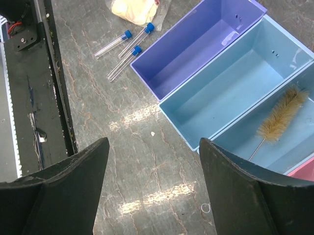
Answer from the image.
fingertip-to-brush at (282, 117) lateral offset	Right 6 inches
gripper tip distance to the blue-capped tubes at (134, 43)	10 inches
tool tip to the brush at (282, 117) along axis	3 inches
